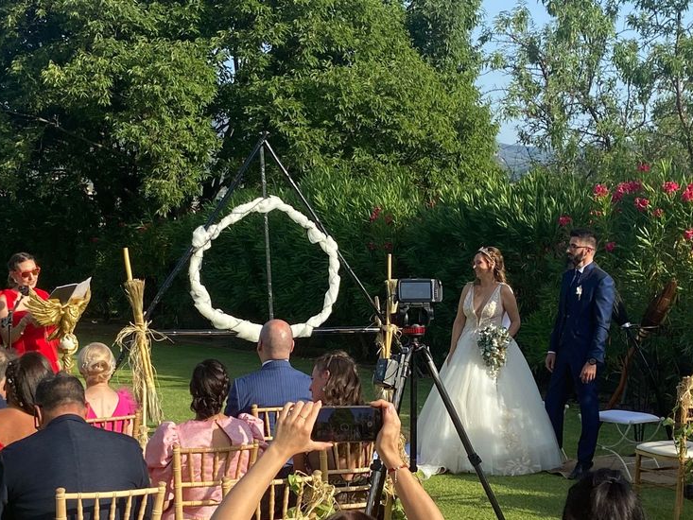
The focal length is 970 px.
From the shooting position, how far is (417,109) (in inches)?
816

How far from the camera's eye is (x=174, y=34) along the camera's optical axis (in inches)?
828

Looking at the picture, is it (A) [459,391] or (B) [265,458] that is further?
(A) [459,391]

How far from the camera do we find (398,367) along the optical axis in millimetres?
4912

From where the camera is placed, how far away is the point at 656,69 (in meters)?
22.1

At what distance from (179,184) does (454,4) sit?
943 cm

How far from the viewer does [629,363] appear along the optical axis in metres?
9.79

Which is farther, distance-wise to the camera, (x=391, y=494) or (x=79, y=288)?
(x=79, y=288)

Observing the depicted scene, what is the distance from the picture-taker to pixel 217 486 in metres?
4.12

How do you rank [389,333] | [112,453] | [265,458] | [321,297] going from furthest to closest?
[321,297] → [389,333] → [112,453] → [265,458]

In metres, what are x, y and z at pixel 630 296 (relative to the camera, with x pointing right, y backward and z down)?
(3.07, -10.44, 0.39)

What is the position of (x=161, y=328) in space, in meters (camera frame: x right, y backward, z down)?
(-4.02, -21.19, 1.49)

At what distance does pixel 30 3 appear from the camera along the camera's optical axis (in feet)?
70.4

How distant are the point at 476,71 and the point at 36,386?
869 inches

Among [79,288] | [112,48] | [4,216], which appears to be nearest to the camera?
[79,288]

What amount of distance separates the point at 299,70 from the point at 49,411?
1746 cm

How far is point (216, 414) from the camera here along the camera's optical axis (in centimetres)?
472

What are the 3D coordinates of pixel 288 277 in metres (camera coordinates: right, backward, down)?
(-0.98, -16.63, 0.30)

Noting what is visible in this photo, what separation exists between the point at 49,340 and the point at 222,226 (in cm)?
184

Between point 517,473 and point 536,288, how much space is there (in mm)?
4670

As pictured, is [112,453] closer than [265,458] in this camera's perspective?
No

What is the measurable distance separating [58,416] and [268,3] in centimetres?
1818

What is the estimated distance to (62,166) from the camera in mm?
23588
